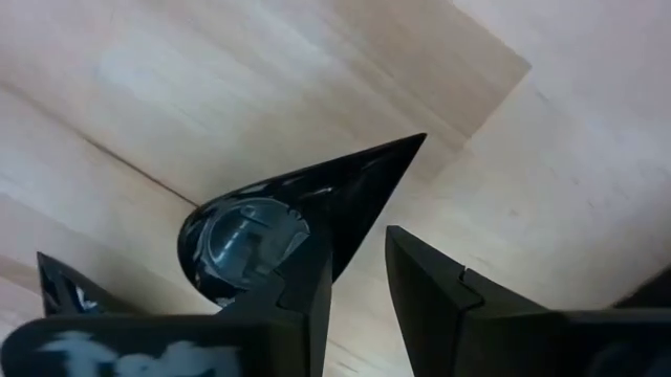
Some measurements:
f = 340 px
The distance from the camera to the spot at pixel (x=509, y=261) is 11.0 centimetres.
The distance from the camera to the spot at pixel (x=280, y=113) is 9.9 centimetres.
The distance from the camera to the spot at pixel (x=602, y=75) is 8.5 centimetres.
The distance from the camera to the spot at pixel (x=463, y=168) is 9.9 centimetres.
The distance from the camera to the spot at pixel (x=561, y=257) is 10.7 centimetres.
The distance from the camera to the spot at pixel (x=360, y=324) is 12.9 centimetres.
